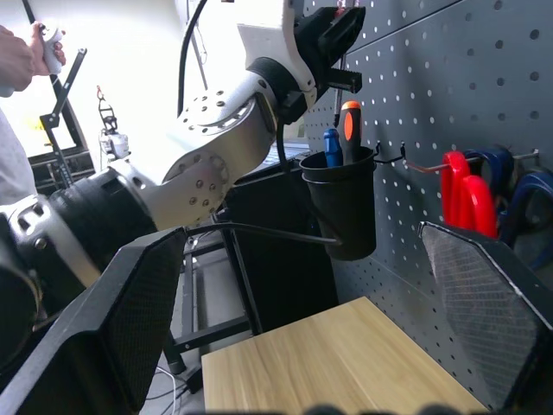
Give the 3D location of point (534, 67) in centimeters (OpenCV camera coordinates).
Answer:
(15.4, -8.3, 19.8)

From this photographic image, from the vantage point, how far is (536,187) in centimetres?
17.9

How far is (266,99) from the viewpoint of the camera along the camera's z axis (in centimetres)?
23.0

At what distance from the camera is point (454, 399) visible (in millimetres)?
355

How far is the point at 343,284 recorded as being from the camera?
67.8cm

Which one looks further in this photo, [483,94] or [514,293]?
[483,94]

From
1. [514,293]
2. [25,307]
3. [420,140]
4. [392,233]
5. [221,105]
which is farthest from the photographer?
[392,233]

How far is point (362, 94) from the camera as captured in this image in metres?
0.39

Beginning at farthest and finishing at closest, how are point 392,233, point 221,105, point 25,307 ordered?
point 392,233 > point 221,105 > point 25,307

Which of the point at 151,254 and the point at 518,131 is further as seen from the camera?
the point at 518,131

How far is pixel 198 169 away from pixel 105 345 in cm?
15.4

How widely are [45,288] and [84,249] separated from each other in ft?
0.09

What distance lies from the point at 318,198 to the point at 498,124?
0.17 m

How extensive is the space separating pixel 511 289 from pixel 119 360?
7.7 centimetres

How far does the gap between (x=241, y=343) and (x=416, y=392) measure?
0.26 metres

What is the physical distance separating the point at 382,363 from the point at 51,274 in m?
0.40

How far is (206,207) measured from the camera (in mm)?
219

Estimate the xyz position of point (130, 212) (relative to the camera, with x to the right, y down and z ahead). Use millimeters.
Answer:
(-78, 3, 186)

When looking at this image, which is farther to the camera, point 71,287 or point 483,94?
point 483,94

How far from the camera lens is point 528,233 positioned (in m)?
0.21

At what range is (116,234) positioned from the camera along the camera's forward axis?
181mm

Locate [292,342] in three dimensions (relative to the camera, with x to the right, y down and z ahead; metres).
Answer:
(0.029, 0.202, 0.507)

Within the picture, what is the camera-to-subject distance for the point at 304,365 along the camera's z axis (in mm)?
456
